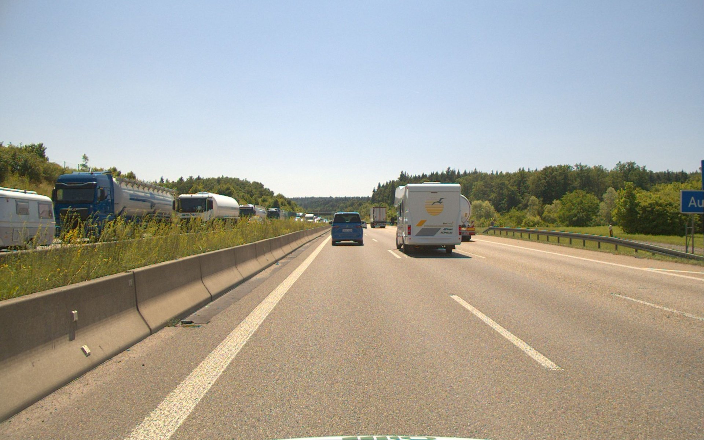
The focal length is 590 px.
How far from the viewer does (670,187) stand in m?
70.2

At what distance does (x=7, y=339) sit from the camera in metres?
4.74

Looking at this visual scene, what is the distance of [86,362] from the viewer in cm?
581

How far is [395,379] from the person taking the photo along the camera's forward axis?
564 centimetres

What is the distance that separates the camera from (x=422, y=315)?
30.6 ft

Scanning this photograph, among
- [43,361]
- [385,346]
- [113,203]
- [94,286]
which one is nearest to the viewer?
[43,361]

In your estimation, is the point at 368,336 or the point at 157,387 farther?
the point at 368,336

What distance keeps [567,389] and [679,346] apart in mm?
2802

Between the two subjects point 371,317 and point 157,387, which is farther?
point 371,317

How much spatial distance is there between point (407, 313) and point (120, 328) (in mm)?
4488

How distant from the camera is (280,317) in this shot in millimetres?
9126

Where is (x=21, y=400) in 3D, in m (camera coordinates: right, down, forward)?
(-2.62, 1.37, 4.62)

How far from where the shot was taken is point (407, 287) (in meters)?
13.3

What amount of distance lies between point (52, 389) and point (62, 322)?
0.80 meters

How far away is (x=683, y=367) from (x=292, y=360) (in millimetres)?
4124

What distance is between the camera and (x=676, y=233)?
50380 mm

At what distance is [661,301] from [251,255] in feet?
34.6

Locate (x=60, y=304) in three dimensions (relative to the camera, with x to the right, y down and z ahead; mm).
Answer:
(-2840, 798, 5651)

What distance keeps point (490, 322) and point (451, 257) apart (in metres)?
14.3

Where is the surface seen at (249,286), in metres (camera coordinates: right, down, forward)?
(-2.50, 1.54, 13.62)

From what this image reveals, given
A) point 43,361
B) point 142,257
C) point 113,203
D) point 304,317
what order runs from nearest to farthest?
point 43,361 < point 142,257 < point 304,317 < point 113,203

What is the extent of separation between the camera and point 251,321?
8792 mm

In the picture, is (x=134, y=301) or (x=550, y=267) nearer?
(x=134, y=301)
